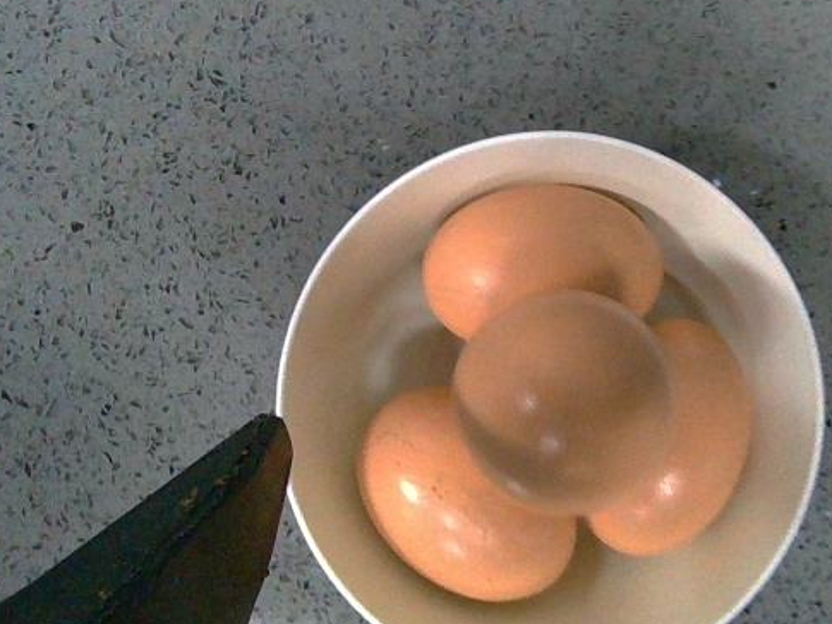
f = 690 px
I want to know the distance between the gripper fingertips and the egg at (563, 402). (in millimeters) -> 22 mm.
